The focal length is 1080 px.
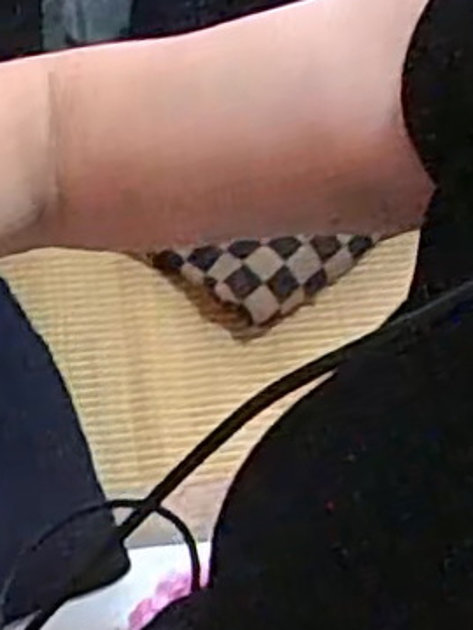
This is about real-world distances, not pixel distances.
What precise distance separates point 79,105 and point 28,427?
2.015 feet

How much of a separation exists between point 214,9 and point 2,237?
82.3 cm

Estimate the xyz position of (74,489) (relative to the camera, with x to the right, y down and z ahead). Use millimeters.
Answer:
(-144, 154, 958)

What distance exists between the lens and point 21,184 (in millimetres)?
371

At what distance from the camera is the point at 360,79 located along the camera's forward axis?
0.326 metres

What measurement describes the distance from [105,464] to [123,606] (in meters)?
0.165

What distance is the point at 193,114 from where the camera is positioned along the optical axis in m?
0.360

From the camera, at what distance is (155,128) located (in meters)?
0.365

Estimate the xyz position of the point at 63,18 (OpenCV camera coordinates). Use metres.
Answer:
(-0.179, -0.310, 1.104)

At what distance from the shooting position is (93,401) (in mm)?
1050

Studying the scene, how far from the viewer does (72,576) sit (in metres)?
0.923

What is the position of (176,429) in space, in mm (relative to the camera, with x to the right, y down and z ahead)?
(-59, 111, 1055)

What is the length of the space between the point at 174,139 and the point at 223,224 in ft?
0.130

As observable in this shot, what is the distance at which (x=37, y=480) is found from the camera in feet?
3.124

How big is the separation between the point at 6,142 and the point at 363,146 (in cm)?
12.6

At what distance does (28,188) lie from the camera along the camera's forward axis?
1.221 feet

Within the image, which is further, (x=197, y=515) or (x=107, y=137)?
(x=197, y=515)

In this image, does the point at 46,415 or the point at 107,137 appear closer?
the point at 107,137

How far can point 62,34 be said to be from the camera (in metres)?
1.111

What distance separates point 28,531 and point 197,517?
14.8cm
